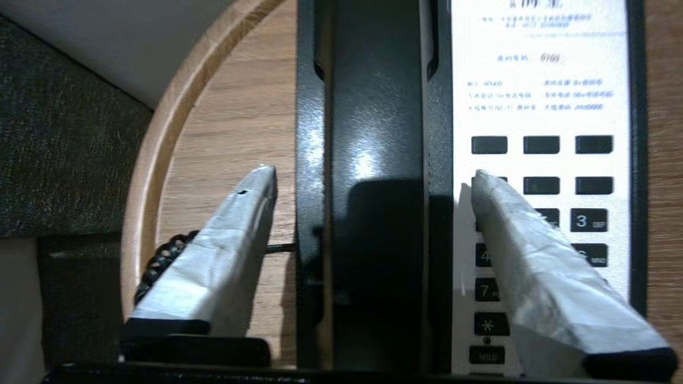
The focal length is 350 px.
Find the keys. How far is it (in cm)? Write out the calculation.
Position in the image: (542, 184)
Opposite edges: (523, 185), (559, 185)
Apparent span = 559 − 523 = 36 px
Real span ≈ 1.5 cm
Distance from the camera = focal length × real span ÷ apparent span = 350 × 1.5 ÷ 36 = 14.6 cm
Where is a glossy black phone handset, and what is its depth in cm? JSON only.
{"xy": [374, 106], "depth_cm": 11.2}
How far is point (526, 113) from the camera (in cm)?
14.5
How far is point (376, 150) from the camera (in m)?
0.11
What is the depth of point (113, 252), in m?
0.60
